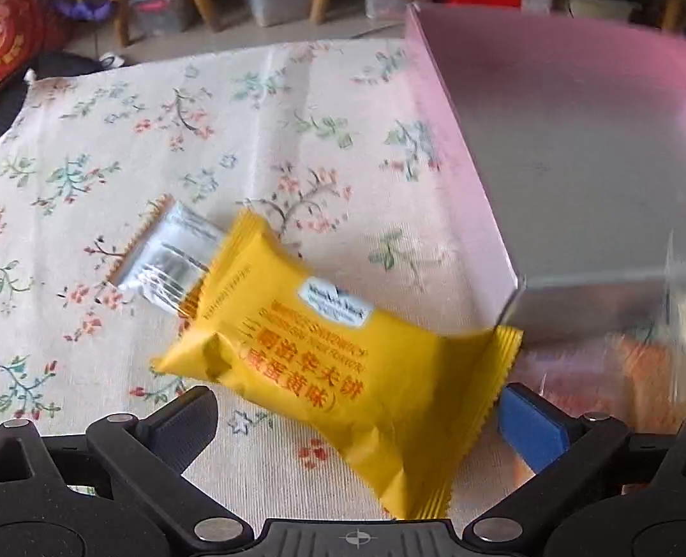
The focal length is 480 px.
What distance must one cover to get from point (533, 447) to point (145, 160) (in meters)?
0.24

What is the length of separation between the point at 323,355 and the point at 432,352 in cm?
3.4

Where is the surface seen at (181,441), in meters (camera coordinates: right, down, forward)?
(-0.041, 0.041, 0.112)

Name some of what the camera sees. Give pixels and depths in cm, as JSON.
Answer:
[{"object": "floral cloth", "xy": [103, 153], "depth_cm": 25.8}, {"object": "yellow packet", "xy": [321, 364], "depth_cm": 14.4}]

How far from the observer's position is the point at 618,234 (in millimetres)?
211

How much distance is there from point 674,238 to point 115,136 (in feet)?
1.08

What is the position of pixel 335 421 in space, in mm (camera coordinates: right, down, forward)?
(-2, 43, 138)

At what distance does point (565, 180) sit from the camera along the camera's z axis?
0.23m

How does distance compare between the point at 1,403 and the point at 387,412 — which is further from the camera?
the point at 1,403

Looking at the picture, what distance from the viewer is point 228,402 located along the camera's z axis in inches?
6.99

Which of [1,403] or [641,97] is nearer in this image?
[1,403]

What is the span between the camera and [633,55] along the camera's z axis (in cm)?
26.8

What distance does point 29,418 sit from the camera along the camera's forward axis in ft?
0.56

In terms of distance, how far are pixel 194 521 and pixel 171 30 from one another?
1111 mm

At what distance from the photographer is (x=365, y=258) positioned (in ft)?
0.69

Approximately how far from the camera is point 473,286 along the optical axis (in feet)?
0.65

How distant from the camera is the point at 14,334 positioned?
0.634ft

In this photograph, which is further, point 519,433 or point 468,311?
point 468,311
